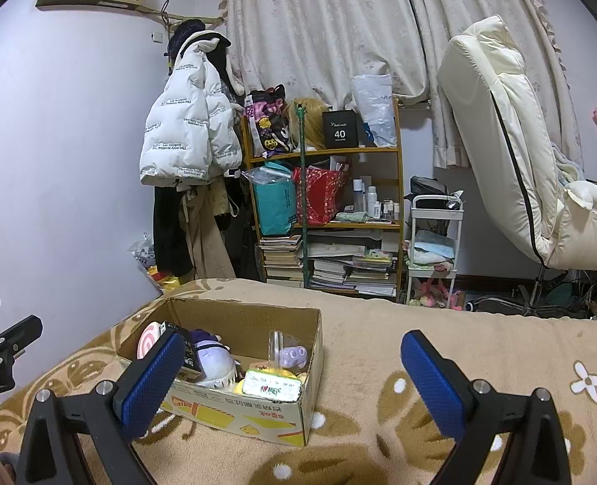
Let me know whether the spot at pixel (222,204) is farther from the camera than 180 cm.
No.
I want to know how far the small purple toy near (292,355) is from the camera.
30.2 cm.
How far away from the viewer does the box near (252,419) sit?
21.8 cm.
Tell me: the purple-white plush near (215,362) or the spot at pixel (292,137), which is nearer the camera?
The purple-white plush near (215,362).
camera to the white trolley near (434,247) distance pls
91.3 cm.
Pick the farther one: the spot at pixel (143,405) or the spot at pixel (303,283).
The spot at pixel (303,283).
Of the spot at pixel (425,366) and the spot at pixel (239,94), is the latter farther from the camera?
Yes.
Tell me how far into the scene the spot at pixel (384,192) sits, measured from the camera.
121.6 cm.
